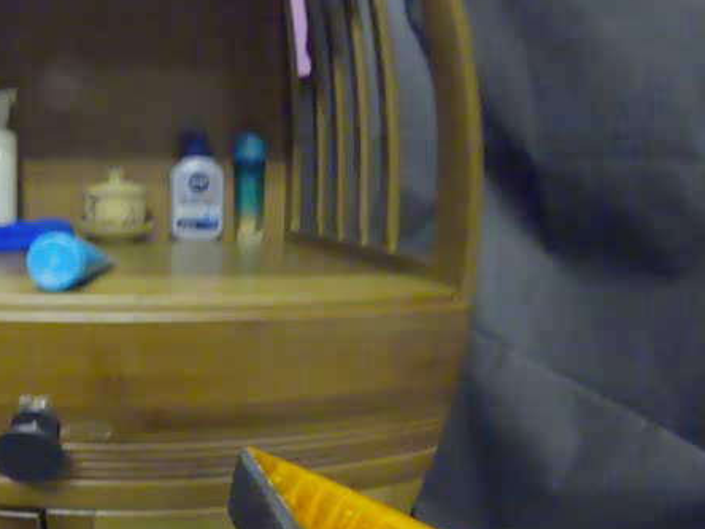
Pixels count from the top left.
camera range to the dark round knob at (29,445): 7.2 inches.
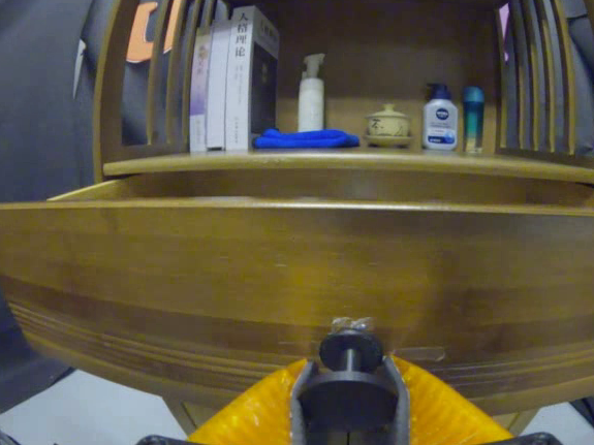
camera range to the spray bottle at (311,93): 20.9 inches.
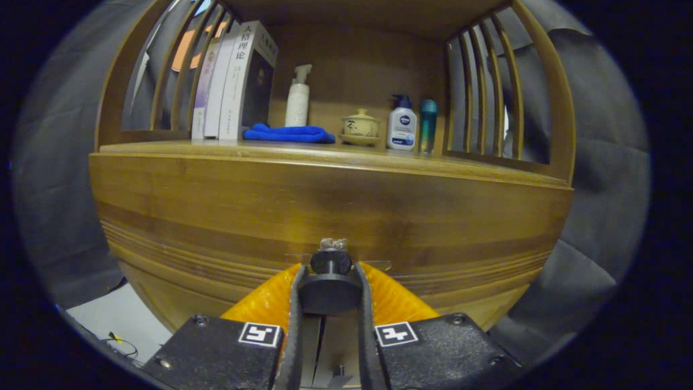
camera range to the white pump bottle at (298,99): 15.1 inches.
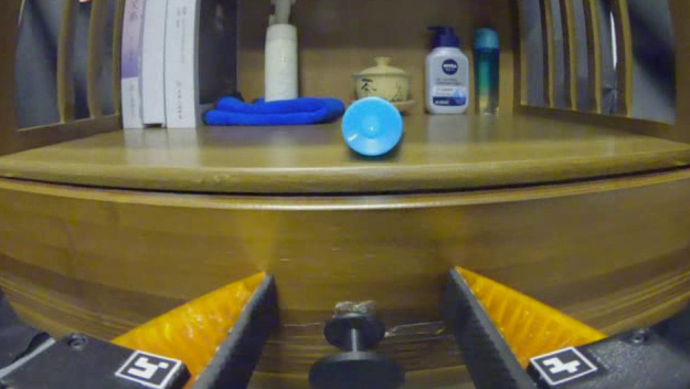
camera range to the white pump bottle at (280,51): 16.3 inches.
